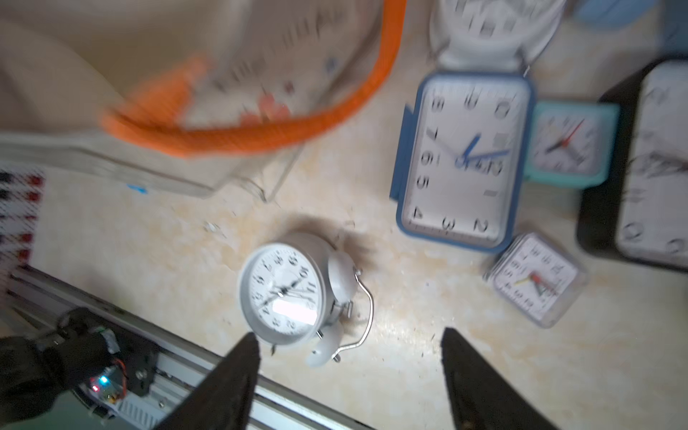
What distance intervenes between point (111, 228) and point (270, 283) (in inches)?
12.94

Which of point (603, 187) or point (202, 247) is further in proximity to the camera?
point (202, 247)

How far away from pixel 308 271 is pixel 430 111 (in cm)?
19.1

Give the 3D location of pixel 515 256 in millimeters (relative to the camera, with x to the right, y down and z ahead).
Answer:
(160, 39, 227)

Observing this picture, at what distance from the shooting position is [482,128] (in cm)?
22.7

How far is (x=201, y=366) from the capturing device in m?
0.327

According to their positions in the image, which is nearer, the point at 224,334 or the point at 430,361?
the point at 430,361

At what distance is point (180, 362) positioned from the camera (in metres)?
0.338

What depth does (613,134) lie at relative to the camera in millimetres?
197

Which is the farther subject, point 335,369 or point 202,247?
point 202,247

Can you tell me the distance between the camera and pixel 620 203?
18.5 centimetres

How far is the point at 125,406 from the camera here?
0.351 metres

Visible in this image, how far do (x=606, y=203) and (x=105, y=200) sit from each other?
0.639 meters

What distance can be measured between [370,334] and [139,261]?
1.181ft

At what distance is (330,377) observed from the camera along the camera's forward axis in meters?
0.277

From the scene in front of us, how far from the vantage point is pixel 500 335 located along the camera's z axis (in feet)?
0.772

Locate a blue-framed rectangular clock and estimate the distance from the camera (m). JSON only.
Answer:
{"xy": [463, 160], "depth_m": 0.228}

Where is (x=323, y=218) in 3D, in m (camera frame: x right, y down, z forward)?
(-0.027, 0.008, 0.287)
